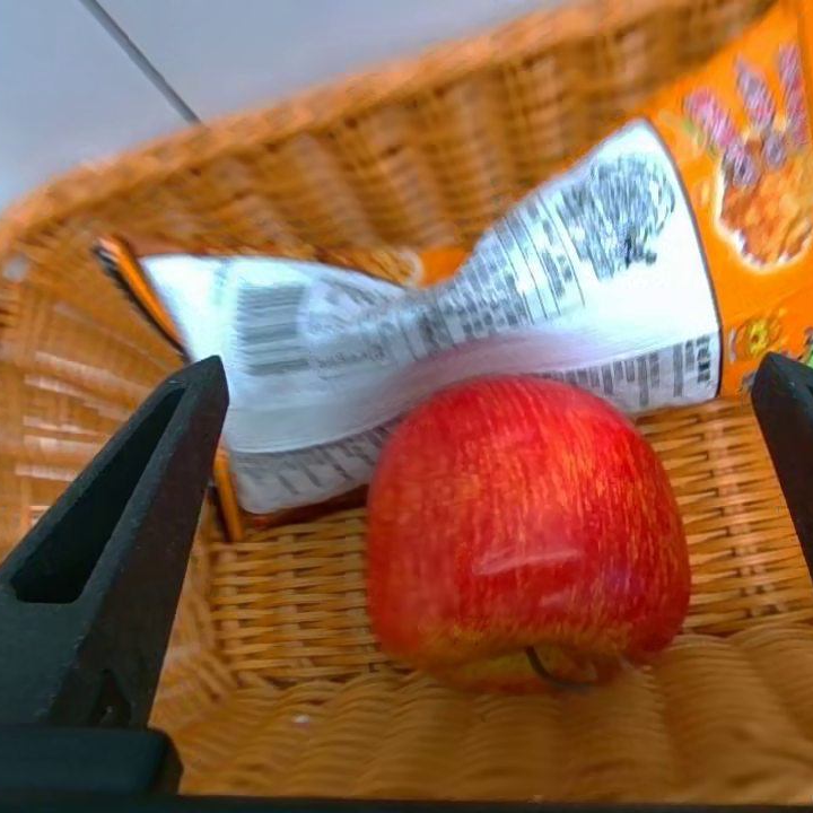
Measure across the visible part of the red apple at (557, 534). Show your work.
Real span: about 7.3 cm
Edge pixels: (369, 534), (682, 534)
Apparent span = 682 - 369 = 313 px
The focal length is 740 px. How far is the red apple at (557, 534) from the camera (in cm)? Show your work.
Depth = focal length * real span / apparent span = 740 * 7.3 / 313 = 17.3 cm
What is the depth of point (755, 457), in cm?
22.3
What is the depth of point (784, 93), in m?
0.176
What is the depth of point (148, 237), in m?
0.231
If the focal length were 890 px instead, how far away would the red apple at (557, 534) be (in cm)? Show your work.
Depth = focal length * real span / apparent span = 890 * 7.3 / 313 = 20.8 cm
